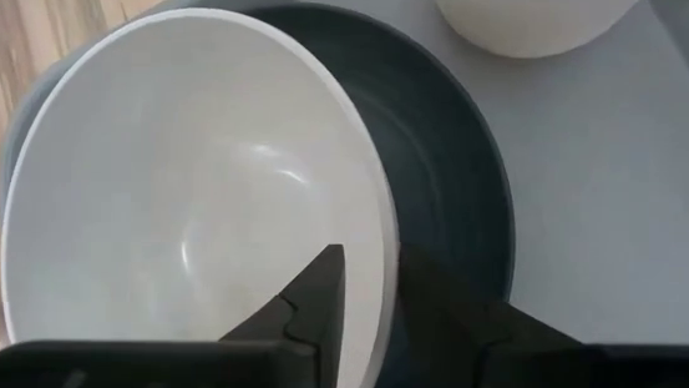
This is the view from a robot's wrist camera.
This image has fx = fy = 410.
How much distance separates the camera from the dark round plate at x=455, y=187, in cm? 16.6cm
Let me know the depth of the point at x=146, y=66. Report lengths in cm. 12.5cm
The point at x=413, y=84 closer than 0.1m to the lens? No
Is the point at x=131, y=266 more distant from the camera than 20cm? No
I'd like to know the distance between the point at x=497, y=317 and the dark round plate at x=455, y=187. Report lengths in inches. 4.1in
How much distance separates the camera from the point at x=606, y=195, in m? 0.168m
